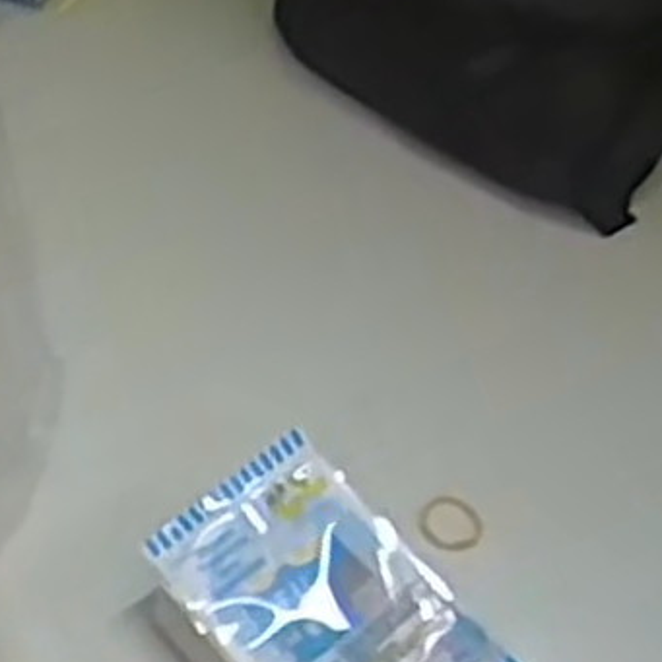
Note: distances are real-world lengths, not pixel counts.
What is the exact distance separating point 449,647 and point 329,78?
0.277 m

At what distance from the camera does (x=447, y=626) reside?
18.76 inches

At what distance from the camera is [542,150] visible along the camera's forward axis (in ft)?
2.076

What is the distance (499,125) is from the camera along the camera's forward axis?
0.641 m

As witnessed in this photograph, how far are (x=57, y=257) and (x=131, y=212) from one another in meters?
0.040

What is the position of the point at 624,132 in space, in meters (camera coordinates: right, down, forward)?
(0.115, -0.079, 0.610)

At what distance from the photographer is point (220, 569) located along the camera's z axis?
477 mm

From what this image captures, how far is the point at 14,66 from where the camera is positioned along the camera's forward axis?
0.657 m

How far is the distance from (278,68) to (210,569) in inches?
10.33

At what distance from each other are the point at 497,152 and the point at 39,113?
203 mm

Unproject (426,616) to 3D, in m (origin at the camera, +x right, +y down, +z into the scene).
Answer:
(0.028, 0.087, 0.479)

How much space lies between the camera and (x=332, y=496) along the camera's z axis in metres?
0.495

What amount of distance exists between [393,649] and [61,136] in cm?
30.3

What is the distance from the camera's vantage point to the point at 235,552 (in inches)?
18.97

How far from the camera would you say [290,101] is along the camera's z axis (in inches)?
26.29

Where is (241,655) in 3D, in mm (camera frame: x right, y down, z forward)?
(-27, 97, 463)

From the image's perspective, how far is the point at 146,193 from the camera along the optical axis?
68.8cm

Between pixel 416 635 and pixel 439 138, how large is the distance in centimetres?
25.5
